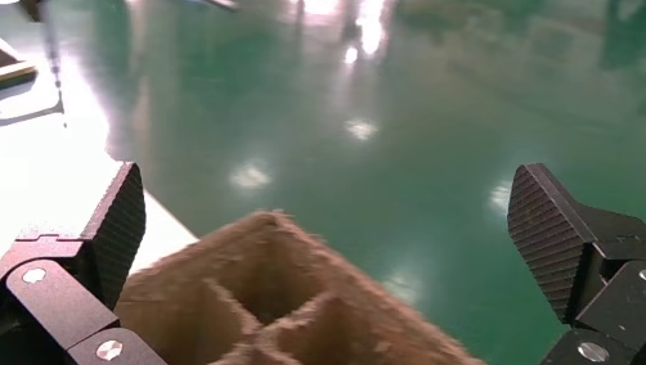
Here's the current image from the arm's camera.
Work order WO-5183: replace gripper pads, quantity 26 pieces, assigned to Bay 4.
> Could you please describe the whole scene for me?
Two dark gripper fingers reach in from the left and right edges, and a brown cardboard-like box with internal dividers sits at the bottom between them. A bright white surface is on the left, and a glossy green floor reflecting lights fills most of the background.
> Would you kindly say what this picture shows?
It shows a robot gripper's two open black fingers above a brown box with dividers, with a shiny green floor beyond.
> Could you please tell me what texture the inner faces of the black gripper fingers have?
Ridged, with parallel grooves
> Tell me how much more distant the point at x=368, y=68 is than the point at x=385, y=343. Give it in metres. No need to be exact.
Depth difference is 2.8 meters.
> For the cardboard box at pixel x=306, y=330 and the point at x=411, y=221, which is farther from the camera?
The point at x=411, y=221.
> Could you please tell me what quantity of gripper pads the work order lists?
26 pieces
